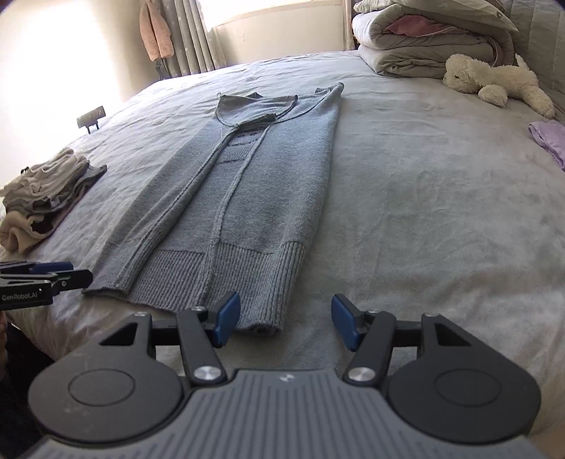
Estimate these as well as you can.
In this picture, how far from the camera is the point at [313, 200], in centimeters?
Around 23.1cm
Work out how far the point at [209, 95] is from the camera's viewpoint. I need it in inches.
Around 31.3in
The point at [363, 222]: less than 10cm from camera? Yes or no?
No
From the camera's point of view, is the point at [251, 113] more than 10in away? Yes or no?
Yes
